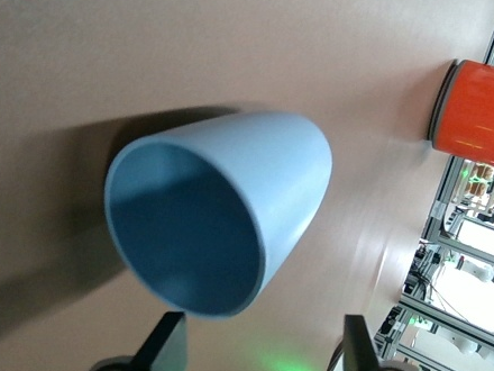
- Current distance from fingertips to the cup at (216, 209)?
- Estimated at 3.3in.
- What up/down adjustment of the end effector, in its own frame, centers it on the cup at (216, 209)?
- It's 1.7in up.
